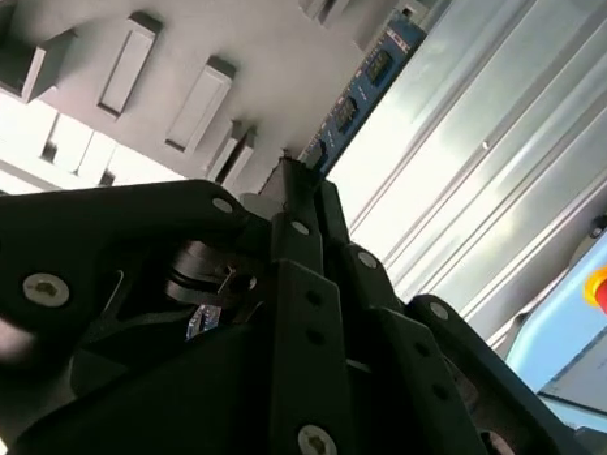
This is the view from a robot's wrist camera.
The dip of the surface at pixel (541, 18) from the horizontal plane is 0°.
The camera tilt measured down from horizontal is 58°.
